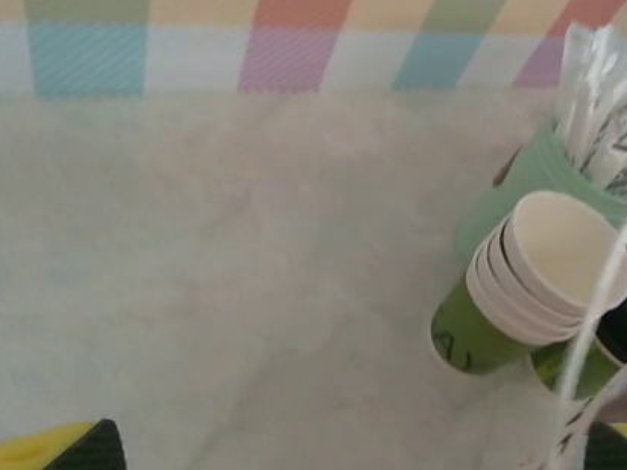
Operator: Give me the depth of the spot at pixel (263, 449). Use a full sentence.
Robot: Looking through the camera, the spot at pixel (263, 449) is about 405mm away.
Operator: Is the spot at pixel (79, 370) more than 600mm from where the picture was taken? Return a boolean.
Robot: false
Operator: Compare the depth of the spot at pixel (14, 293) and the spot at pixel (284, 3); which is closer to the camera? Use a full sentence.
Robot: Of the spot at pixel (284, 3) and the spot at pixel (14, 293), the one nearer the lens is the spot at pixel (14, 293).
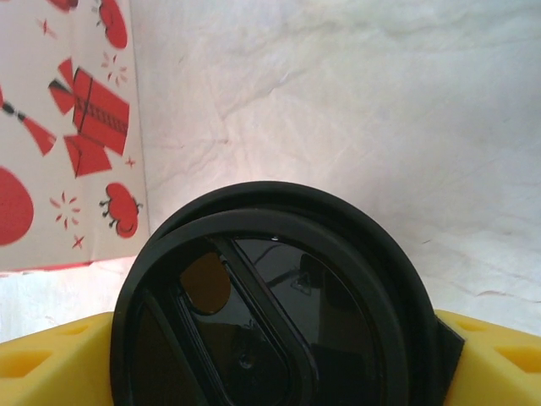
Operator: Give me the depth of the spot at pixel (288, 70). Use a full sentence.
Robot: Looking through the camera, the spot at pixel (288, 70) is about 210mm away.
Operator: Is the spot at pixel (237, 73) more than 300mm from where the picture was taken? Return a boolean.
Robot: false
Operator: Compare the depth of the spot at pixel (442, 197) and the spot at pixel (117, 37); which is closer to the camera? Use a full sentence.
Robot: Of the spot at pixel (117, 37) and the spot at pixel (442, 197), the one nearer the lens is the spot at pixel (442, 197).
